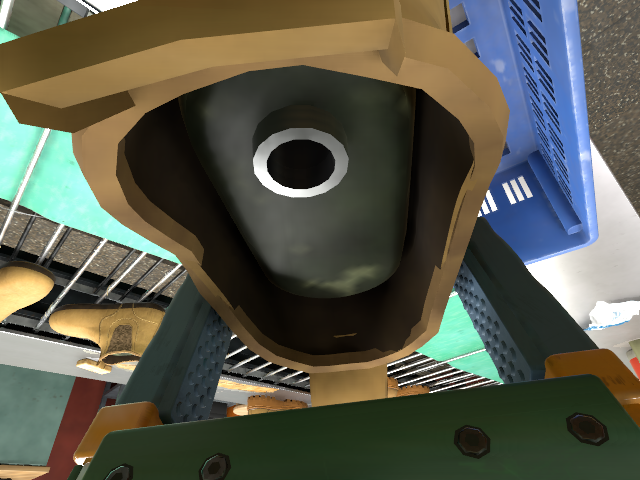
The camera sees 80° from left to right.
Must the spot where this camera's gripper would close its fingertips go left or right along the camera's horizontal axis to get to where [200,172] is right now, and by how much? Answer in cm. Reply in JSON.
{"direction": "left", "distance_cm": 3.4}

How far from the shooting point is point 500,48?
0.426 m

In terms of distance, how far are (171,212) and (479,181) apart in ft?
0.186

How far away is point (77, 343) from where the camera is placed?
1072mm

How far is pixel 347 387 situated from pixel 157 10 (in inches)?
4.82

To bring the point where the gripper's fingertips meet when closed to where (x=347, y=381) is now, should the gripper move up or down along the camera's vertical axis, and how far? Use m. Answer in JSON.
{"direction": "down", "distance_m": 0.057}

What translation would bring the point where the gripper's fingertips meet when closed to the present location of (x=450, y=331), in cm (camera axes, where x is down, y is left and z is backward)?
(29.0, -39.2, -99.5)

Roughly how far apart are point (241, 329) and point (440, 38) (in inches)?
3.52

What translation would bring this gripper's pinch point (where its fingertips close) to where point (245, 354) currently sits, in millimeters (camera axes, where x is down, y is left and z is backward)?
(459, 298, -1323)

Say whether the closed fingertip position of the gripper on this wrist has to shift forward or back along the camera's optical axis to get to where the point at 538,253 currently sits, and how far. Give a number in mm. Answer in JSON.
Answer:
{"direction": "forward", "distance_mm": 318}

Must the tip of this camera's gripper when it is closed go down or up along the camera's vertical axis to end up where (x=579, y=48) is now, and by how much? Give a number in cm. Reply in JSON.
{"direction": "up", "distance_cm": 12.3}

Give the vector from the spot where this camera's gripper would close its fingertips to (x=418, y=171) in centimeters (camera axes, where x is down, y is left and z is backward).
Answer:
(-0.6, -1.8, 7.5)

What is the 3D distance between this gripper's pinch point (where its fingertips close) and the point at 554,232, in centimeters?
43.5

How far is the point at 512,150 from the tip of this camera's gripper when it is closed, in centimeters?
47.8

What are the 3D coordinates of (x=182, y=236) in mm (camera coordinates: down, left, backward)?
(-1, 27, -76)

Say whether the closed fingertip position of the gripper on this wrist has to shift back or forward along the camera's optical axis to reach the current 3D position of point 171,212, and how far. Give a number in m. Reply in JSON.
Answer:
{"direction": "back", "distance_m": 0.094}

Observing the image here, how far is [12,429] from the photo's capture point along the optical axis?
7.444 ft

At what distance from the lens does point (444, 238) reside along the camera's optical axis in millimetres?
84

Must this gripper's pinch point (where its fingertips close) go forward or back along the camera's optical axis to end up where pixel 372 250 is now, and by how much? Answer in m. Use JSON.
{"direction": "back", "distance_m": 0.065}

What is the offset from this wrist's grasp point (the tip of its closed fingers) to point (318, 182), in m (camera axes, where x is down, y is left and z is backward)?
(0.000, 0.006, 0.095)
